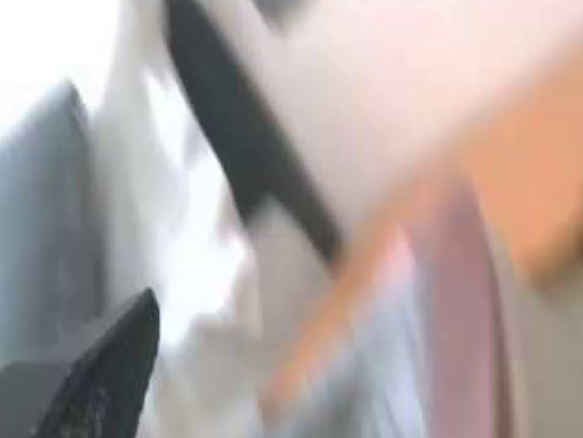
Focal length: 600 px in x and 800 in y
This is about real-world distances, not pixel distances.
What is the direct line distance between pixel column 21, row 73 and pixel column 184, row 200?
49.7 cm.
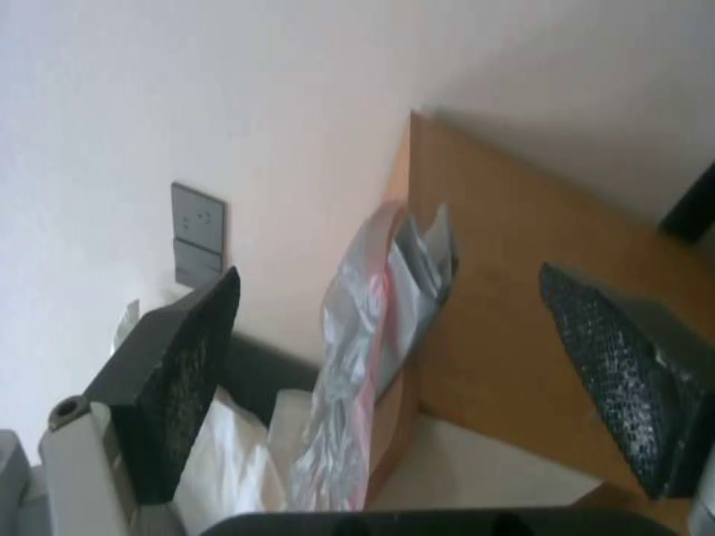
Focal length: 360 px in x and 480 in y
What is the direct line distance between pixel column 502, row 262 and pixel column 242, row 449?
54.1 cm.
